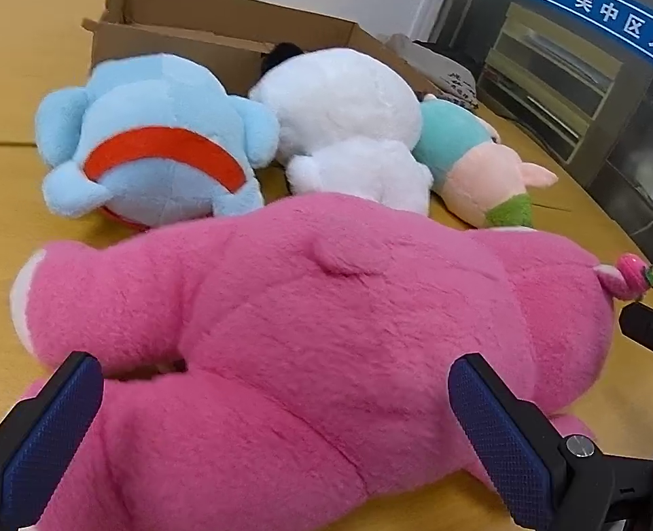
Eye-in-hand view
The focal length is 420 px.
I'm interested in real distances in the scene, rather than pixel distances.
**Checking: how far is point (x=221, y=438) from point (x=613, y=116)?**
100.0 centimeters

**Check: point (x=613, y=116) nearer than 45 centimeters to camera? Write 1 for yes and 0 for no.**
0

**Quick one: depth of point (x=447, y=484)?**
22.5 centimeters

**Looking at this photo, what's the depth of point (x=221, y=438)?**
12.7 centimeters

